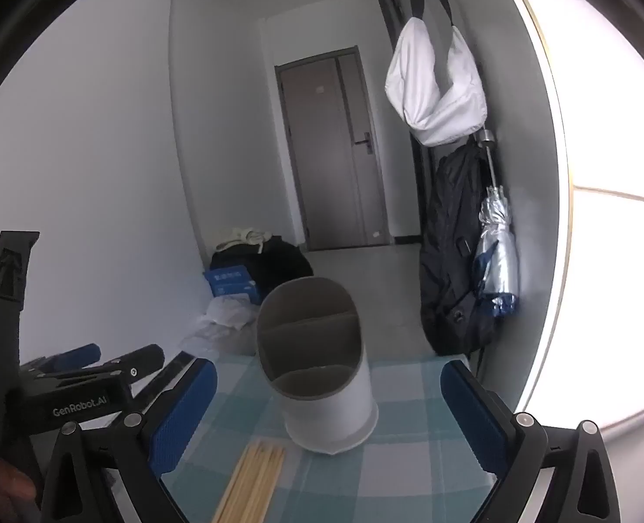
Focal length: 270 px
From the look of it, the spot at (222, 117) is 161.1 cm from the camera.
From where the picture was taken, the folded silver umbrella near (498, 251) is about 38.0 cm away.
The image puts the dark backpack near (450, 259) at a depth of 46.9 cm.
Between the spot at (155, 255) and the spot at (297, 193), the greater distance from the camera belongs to the spot at (297, 193).
